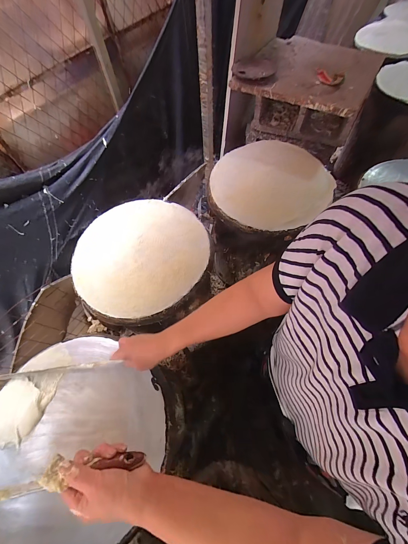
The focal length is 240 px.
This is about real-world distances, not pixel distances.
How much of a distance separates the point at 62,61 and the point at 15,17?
181 millimetres

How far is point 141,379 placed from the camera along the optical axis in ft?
1.67

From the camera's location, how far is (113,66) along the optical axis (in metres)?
1.16

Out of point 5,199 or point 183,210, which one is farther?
point 5,199

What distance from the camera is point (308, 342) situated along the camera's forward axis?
31.7 centimetres

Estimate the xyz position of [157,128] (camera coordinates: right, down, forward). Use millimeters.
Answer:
(-266, -821, 1368)

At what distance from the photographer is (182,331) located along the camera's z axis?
43.9 centimetres

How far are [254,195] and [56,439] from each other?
747 millimetres

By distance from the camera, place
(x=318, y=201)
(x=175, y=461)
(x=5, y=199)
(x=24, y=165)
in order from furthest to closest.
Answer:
(x=24, y=165), (x=5, y=199), (x=175, y=461), (x=318, y=201)

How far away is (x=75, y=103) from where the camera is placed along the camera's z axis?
1.14 metres

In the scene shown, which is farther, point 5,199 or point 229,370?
point 229,370

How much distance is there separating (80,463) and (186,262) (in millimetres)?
435

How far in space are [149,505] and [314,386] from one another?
252 mm

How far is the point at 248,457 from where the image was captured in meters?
1.12

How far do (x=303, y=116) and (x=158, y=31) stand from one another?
901 millimetres

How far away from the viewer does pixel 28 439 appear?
1.521 ft

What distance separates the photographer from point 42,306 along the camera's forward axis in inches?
33.17

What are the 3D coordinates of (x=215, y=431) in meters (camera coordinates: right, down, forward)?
(0.054, 0.786, 1.181)

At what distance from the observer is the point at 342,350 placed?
0.840 feet

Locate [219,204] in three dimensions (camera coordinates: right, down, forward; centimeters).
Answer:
(4.6, -20.1, 70.9)

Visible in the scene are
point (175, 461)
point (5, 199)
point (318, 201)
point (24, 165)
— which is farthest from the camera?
point (24, 165)

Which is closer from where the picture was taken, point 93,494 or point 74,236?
point 93,494

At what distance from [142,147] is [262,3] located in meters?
0.82
